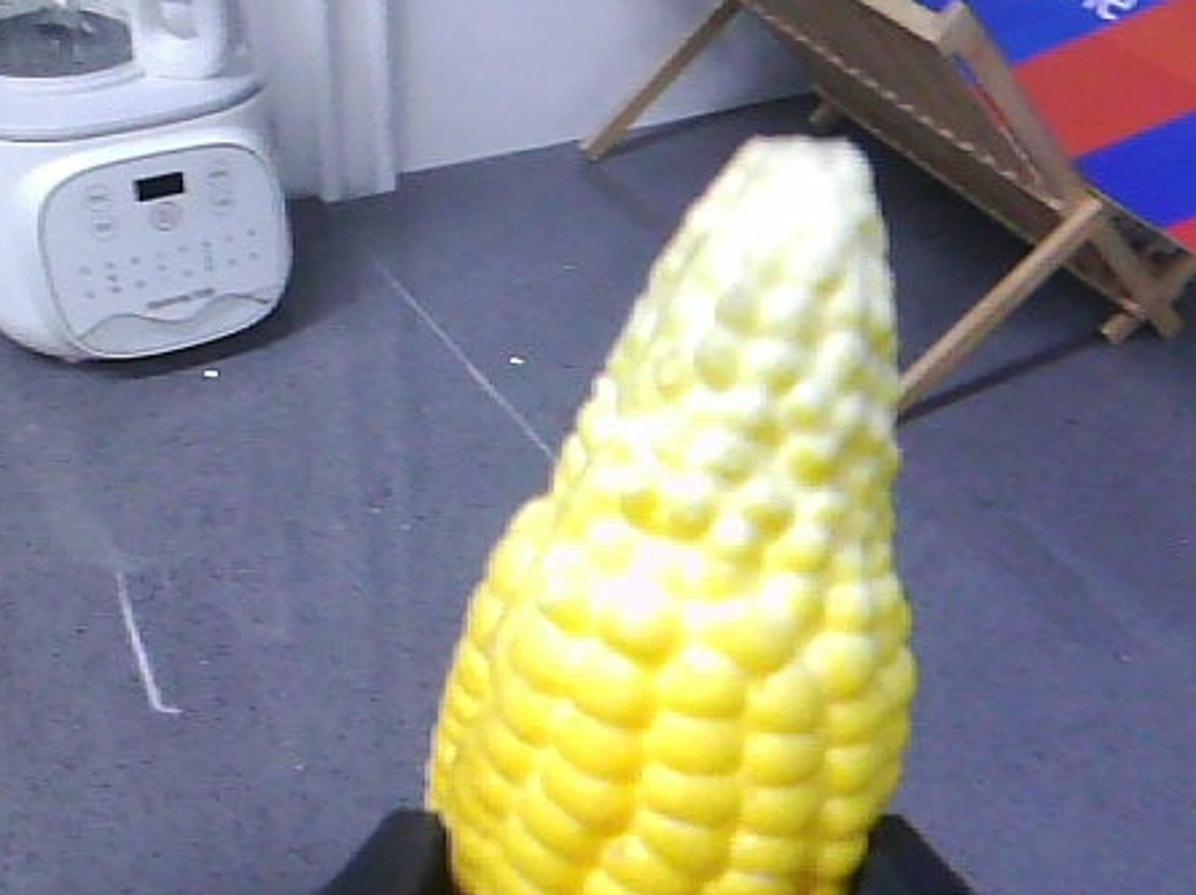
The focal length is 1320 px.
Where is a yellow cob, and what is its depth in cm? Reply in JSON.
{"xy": [670, 735], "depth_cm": 9.9}
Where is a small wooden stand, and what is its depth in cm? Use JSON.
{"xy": [909, 71], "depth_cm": 90.1}
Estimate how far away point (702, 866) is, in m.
0.10
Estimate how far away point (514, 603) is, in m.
0.11
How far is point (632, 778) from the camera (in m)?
0.10
